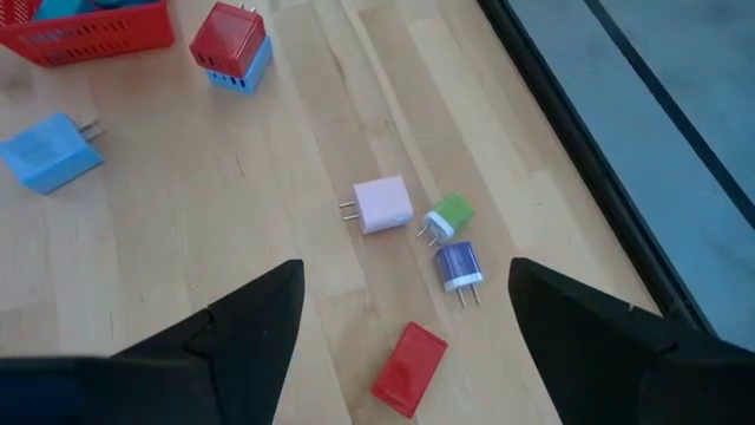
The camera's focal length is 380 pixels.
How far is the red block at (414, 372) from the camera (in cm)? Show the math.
True size ≈ 3.4 cm
Edges: (391, 359), (430, 381)
Size in pixels = √((430 - 391)² + (381 - 359)²) = 45 px
Distance = focal length · true size / size in pixels = 380 · 3.4 / 45 = 28.7 cm
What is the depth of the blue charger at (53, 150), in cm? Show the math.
True size ≈ 5.1 cm
Edges: (39, 123), (69, 180)
Size in pixels = √((69 - 39)² + (180 - 123)²) = 64 px
Distance = focal length · true size / size in pixels = 380 · 5.1 / 64 = 30.3 cm
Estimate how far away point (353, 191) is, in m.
0.34
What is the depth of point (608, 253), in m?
0.36
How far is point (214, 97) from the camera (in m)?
0.38
